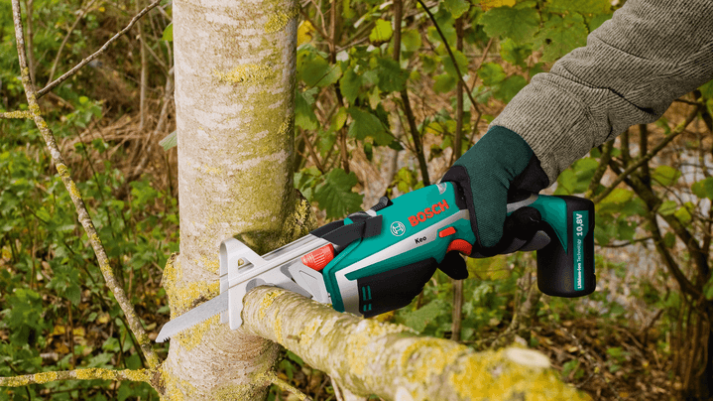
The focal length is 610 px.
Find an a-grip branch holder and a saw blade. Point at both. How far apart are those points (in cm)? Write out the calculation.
A-grip branch holder: pixel (267, 273), depth ≈ 54.2 cm
Saw blade: pixel (193, 317), depth ≈ 53.6 cm
Offset in the image plane ≈ 7.4 cm
Depth offset = 54.2 - 53.6 = 0.6 cm
Straight-line distance = √(offset in the image plane² + depth offset²) = √(7.4² + 0.6²) = 7.4 cm
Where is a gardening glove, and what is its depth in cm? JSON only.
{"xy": [491, 196], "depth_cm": 69.6}
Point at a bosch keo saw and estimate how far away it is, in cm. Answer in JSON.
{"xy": [395, 256], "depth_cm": 64.8}
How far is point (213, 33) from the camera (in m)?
0.466
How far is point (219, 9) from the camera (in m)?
0.458
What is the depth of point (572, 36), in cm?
86.4
